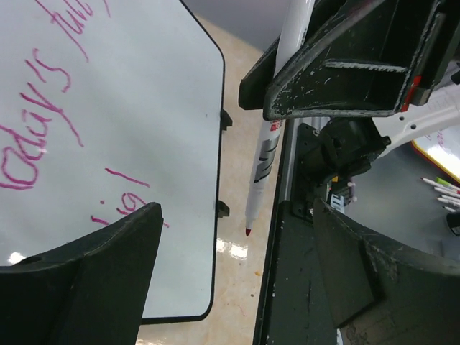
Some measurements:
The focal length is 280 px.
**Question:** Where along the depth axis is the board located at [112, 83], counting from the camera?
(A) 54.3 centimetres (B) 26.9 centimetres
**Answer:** (B)

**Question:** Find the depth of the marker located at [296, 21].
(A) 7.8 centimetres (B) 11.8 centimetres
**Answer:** (B)

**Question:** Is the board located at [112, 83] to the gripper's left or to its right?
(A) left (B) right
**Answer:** (A)

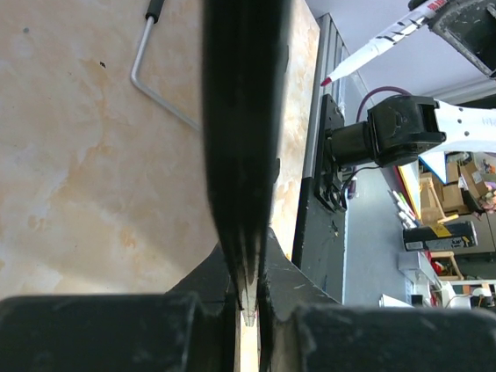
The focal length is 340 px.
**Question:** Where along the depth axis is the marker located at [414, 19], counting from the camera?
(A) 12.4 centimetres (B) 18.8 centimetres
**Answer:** (B)

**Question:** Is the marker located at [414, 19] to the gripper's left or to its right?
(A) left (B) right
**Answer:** (B)

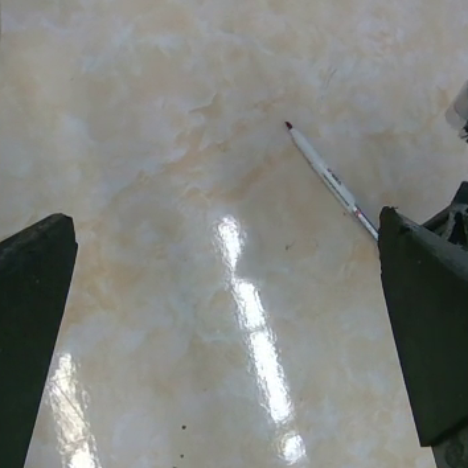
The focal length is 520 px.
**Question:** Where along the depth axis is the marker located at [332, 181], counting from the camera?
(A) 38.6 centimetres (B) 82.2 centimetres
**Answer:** (A)

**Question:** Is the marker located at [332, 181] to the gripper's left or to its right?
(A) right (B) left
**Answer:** (A)

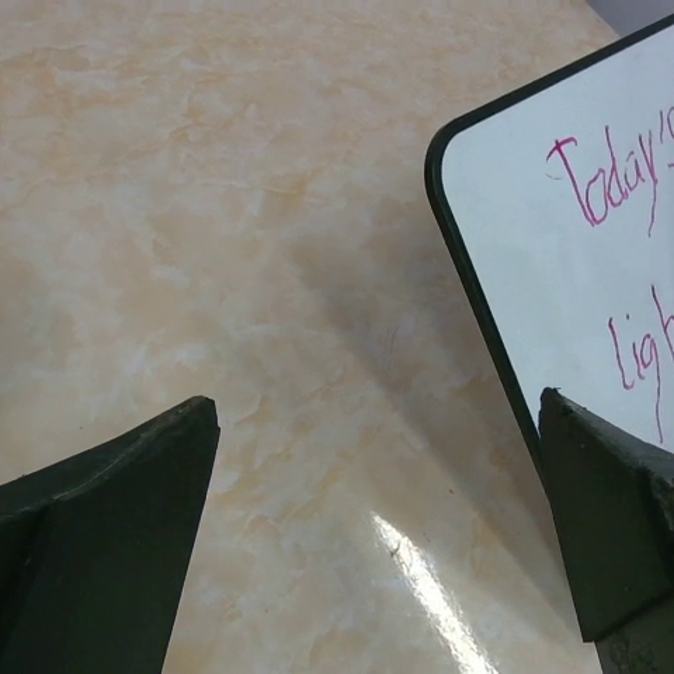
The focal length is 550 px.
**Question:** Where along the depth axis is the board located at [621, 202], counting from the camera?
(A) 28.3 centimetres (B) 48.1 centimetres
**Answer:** (A)

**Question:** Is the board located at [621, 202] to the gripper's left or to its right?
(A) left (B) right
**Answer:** (B)

